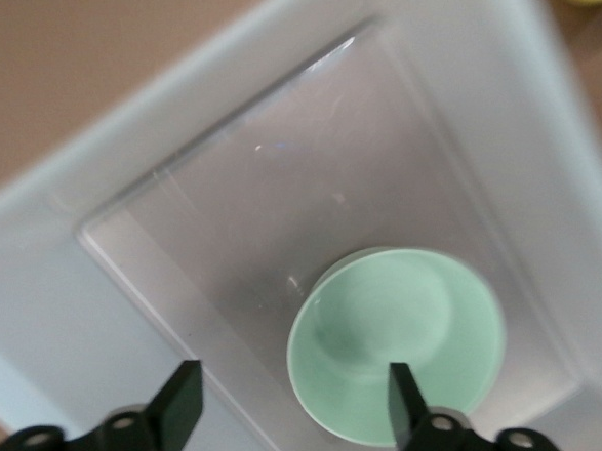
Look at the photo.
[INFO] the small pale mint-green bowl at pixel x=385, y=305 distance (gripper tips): 10.9 centimeters.
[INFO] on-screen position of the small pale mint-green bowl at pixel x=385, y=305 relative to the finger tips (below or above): Above.
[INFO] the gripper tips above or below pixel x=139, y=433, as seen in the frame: Above.
